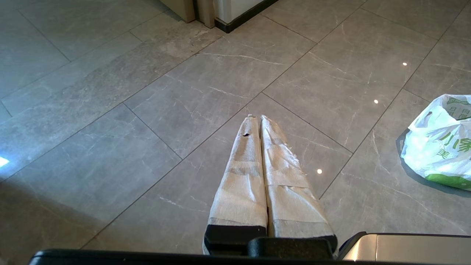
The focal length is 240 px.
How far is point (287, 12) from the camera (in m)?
1.27
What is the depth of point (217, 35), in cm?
117.1
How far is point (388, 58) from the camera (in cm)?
106.9
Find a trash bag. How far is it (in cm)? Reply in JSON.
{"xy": [435, 154], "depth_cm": 69.1}
